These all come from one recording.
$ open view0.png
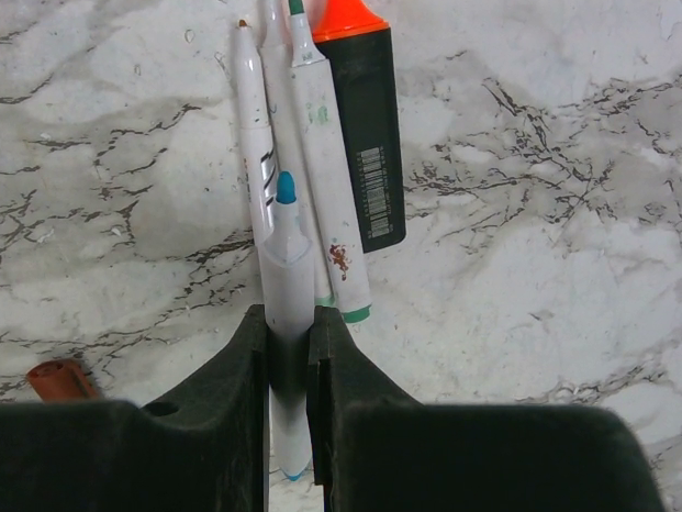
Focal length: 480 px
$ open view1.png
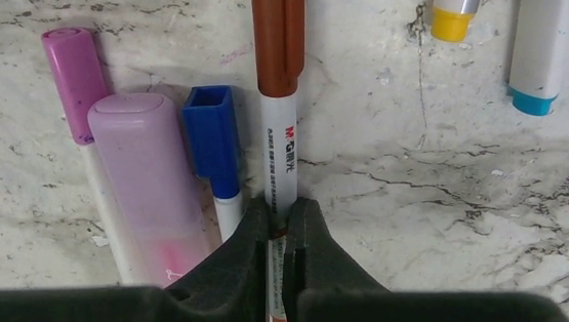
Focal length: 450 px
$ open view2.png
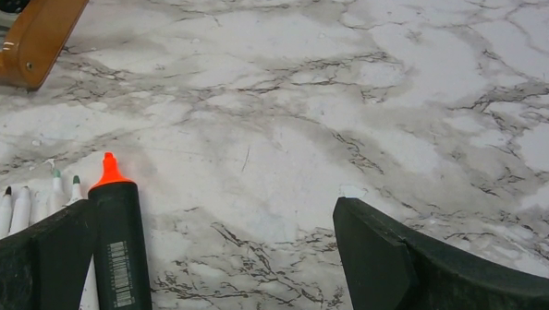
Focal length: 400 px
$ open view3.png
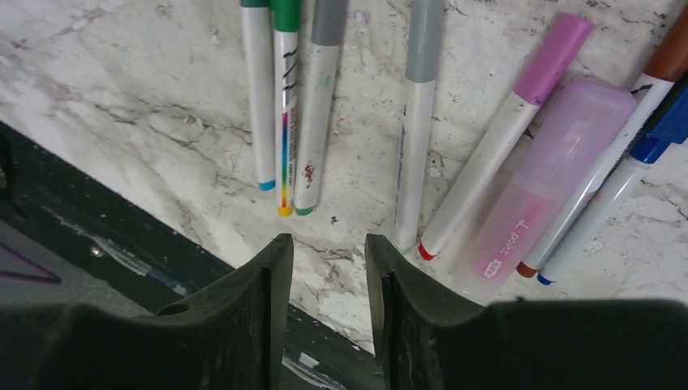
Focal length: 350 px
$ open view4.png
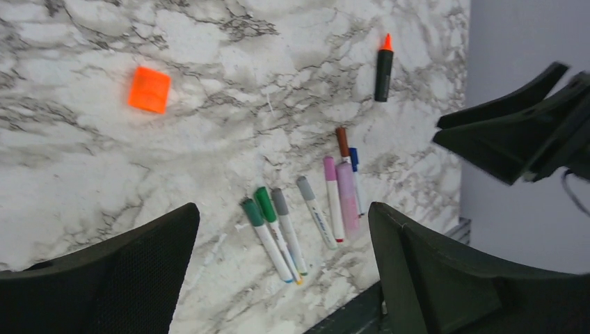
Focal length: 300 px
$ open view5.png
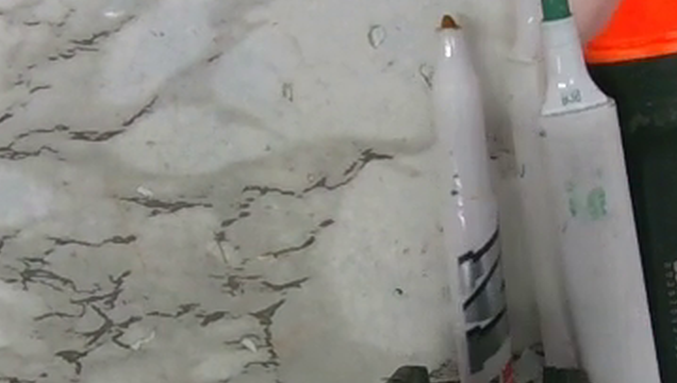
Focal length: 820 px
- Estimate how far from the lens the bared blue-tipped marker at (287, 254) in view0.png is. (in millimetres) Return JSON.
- {"estimate_mm": 113}
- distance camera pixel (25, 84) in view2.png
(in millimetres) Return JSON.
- {"estimate_mm": 254}
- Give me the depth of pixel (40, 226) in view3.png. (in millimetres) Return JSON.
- {"estimate_mm": 314}
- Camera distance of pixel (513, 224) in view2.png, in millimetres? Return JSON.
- {"estimate_mm": 249}
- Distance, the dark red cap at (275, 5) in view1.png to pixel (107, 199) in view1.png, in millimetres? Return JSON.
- {"estimate_mm": 86}
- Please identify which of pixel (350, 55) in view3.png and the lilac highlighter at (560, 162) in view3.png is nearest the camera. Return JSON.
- {"estimate": "lilac highlighter at (560, 162) in view3.png"}
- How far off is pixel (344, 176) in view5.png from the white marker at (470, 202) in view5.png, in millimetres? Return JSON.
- {"estimate_mm": 25}
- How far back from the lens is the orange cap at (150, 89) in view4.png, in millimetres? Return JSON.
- {"estimate_mm": 232}
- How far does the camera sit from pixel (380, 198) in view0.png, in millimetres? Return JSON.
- {"estimate_mm": 167}
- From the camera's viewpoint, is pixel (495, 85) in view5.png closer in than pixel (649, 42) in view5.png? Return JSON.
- {"estimate": false}
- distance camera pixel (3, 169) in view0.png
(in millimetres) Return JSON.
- {"estimate_mm": 137}
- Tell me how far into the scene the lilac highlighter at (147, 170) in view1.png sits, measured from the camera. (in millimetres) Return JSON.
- {"estimate_mm": 126}
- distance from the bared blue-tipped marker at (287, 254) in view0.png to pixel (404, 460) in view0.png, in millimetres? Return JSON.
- {"estimate_mm": 85}
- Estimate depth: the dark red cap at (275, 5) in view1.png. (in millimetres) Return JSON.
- {"estimate_mm": 103}
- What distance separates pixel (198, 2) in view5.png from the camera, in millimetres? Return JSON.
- {"estimate_mm": 150}
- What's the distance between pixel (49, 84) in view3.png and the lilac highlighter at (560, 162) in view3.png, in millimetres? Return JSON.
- {"estimate_mm": 293}
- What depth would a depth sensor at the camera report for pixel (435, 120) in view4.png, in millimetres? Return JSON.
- {"estimate_mm": 602}
